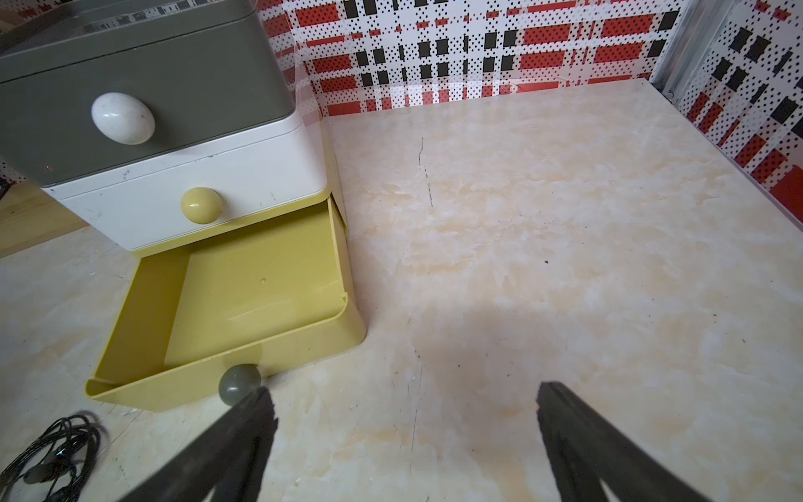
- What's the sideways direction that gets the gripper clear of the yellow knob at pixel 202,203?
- right
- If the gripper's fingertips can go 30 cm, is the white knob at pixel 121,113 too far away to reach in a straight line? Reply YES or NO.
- NO
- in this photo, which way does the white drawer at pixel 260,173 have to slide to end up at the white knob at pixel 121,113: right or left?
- left
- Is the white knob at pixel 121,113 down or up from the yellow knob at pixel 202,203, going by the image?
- up
